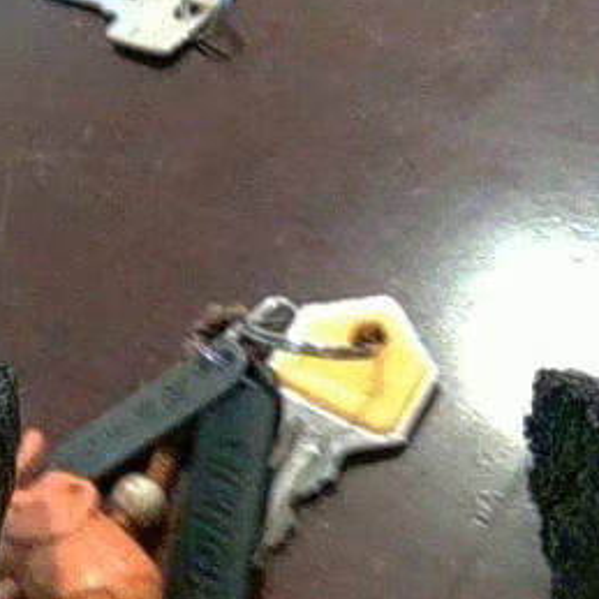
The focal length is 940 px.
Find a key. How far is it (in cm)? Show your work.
Location: (345, 408)
Endpoints: (282, 423), (413, 430)
Apparent size = sqrt((413 - 282)**2 + (430 - 423)**2) = 131 px
Real size ~ 1.8 cm
Depth = focal length * real size / apparent size = 940 * 1.8 / 131 = 12.9 cm
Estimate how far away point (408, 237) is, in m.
0.149
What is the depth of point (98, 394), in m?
0.153
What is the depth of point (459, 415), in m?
0.131
